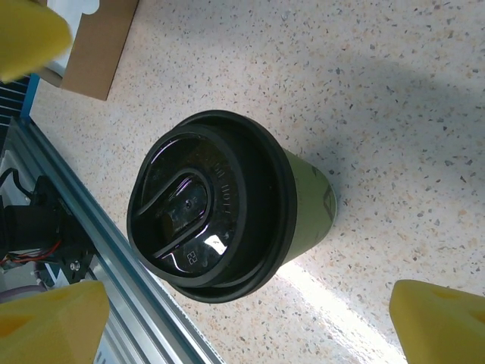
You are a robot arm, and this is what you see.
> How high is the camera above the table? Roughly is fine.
It's 21 cm up.
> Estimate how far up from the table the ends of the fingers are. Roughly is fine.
The tips are 13 cm up.
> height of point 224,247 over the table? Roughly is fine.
Its height is 12 cm.
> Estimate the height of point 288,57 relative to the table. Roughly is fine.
It's 0 cm up.
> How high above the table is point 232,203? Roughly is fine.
It's 12 cm up.
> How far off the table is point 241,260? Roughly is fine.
It's 12 cm up.
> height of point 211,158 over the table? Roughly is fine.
It's 12 cm up.
